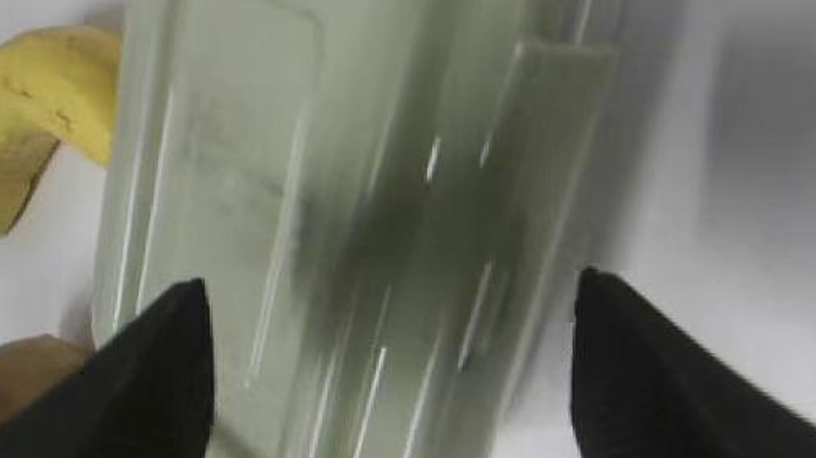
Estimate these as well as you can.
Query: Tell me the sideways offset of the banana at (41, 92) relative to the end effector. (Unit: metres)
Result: Left 0.105 metres.
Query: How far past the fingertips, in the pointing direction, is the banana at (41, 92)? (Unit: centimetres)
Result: 13.6 centimetres.
